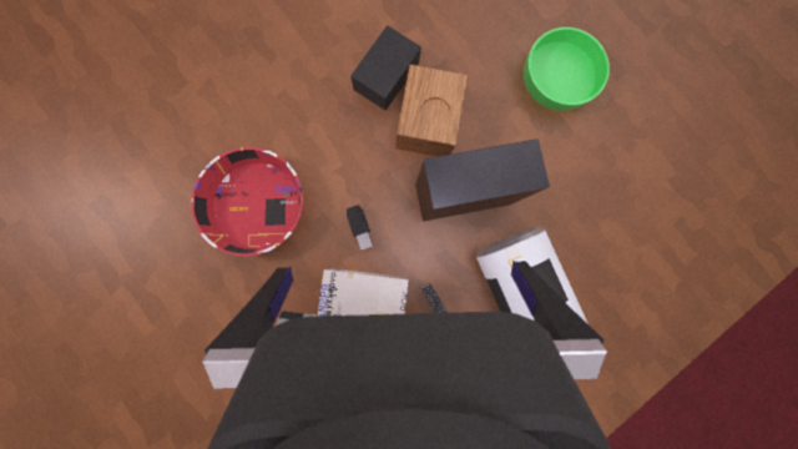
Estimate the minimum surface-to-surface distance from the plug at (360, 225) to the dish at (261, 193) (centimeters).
4.3
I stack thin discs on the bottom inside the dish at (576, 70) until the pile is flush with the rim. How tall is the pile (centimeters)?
1.7
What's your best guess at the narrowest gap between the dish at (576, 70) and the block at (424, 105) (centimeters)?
7.2
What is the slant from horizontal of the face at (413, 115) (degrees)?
0
